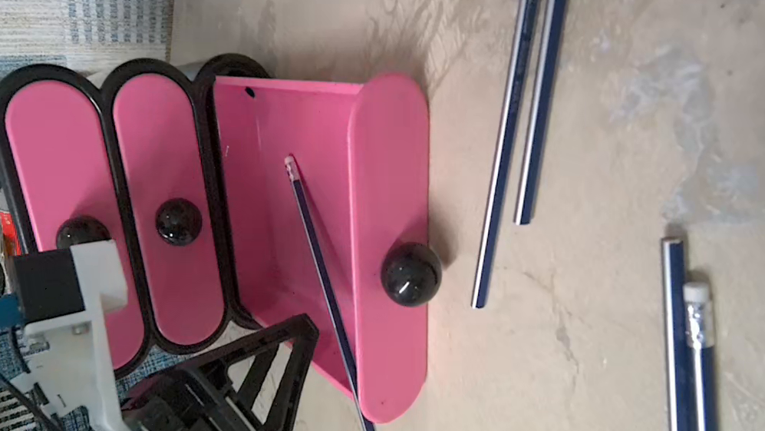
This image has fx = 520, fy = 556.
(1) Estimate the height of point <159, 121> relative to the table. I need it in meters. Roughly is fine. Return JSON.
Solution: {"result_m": 0.09}
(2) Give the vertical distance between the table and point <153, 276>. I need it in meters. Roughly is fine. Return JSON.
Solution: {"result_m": 0.12}
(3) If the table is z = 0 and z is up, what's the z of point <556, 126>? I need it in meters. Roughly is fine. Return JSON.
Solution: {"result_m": 0.00}
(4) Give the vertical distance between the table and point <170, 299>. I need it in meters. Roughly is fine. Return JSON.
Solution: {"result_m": 0.11}
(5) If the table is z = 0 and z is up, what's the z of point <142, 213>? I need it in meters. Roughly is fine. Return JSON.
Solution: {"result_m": 0.12}
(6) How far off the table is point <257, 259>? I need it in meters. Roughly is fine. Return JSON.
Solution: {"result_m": 0.03}
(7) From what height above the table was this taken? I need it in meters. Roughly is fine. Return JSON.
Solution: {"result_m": 0.18}
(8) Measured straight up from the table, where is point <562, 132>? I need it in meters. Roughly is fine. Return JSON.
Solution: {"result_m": 0.00}
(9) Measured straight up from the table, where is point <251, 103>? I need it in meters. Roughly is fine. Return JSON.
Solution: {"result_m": 0.02}
